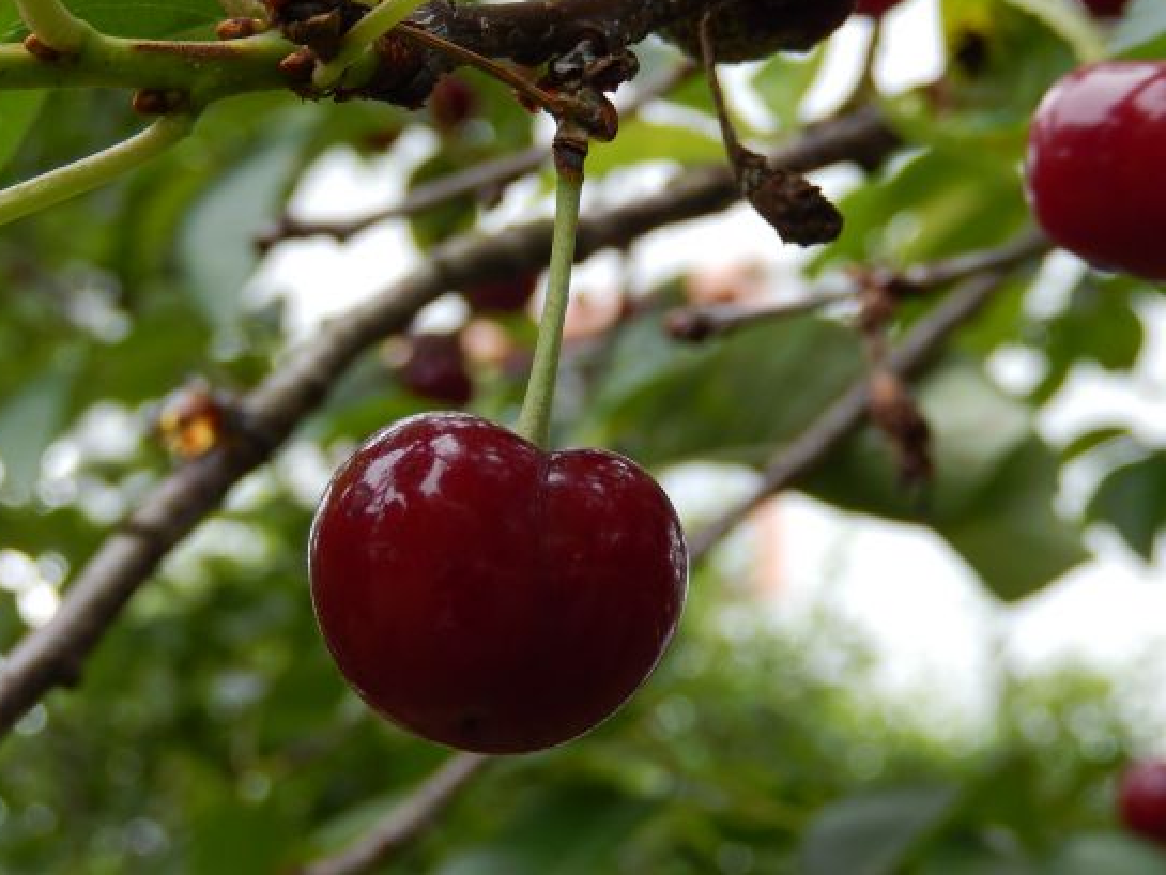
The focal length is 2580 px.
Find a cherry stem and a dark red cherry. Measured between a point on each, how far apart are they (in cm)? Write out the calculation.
Cherry stem: pixel (555, 285), depth ~ 14.9 cm
Dark red cherry: pixel (495, 580), depth ~ 14.4 cm
Gap across the image ~ 1.7 cm
Depth gap = 14.9 - 14.4 = 0.5 cm
Distance = sqrt(gap across the image**2 + depth gap**2) = sqrt(1.7**2 + 0.5**2) = 1.8 cm
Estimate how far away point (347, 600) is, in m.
0.146
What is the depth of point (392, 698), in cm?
14.6
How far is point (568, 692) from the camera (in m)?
0.146
